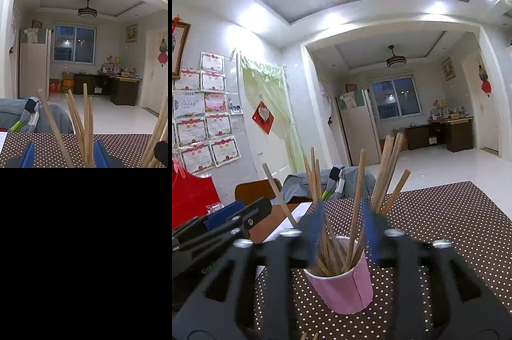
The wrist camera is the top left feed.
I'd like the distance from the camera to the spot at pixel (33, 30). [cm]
About 358.4cm from the camera.
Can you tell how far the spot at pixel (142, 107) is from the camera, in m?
Somewhere near 3.702m.
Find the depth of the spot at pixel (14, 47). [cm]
293.5cm.
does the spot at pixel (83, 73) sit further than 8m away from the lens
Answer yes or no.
No.
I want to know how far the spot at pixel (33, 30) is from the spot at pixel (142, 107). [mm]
Roughly 3355mm.
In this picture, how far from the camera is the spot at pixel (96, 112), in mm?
Estimated at 3052mm.
